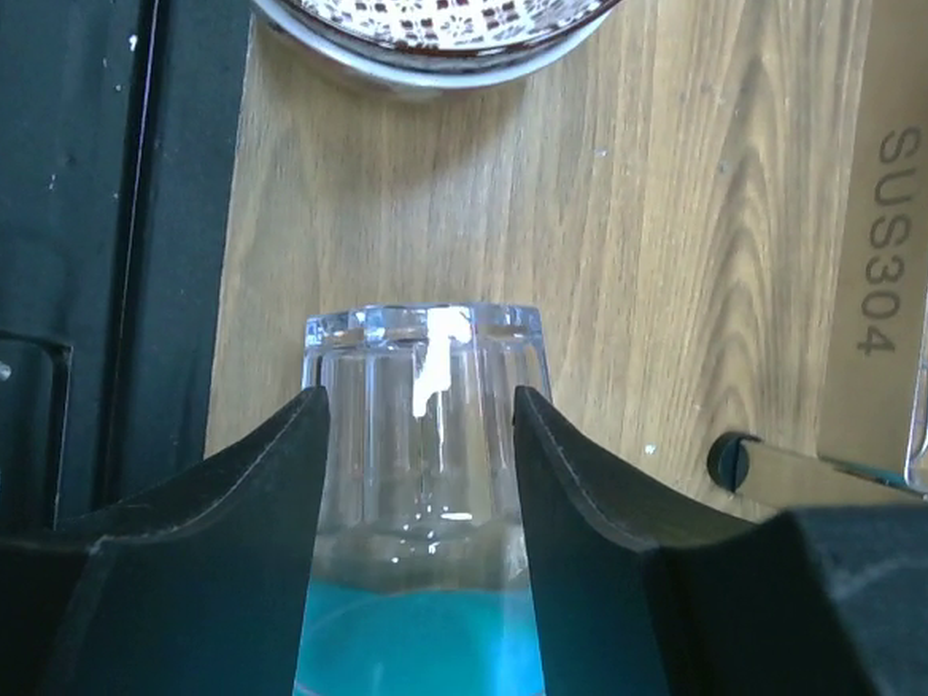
The approach-axis offset between the TCP and the patterned bowl located at (x=456, y=3) is 0.105 meters.
The side offset from the fingertips to the patterned bowl located at (x=456, y=3) works out to 0.010 meters right.
